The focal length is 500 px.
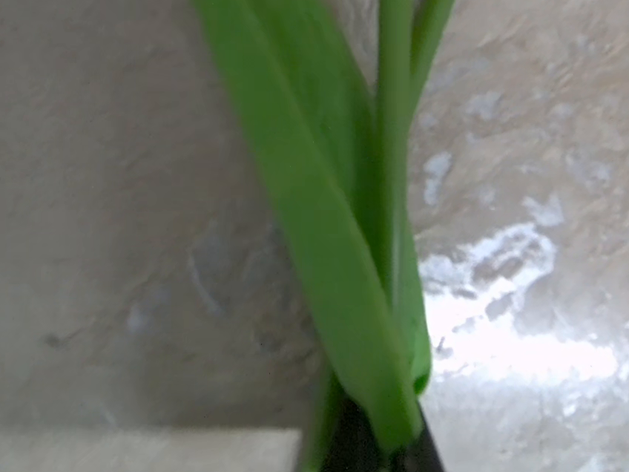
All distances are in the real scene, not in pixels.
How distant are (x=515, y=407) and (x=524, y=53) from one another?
69 mm

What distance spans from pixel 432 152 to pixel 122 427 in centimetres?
7.5

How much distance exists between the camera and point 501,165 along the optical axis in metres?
0.087

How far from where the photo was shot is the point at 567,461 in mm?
113

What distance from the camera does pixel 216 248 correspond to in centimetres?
9.2

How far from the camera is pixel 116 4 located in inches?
3.00

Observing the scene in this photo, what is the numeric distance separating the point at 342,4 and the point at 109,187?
48 millimetres

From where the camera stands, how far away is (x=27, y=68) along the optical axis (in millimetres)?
80

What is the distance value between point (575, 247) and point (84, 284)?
90 millimetres

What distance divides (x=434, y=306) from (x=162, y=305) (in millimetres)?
50

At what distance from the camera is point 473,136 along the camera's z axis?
84 mm

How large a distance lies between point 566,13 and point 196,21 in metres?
0.062

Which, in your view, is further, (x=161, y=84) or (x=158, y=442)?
(x=158, y=442)

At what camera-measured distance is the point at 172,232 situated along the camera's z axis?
0.091 metres

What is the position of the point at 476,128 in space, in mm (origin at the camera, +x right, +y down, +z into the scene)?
(29, -18, 84)

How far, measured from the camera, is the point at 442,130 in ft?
0.275

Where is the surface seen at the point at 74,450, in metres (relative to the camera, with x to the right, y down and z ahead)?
(-0.043, 0.036, 0.107)

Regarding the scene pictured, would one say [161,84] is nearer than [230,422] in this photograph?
Yes

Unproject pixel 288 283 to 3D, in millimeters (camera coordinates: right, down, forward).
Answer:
(-4, 7, 95)

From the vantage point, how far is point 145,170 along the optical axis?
0.086 metres
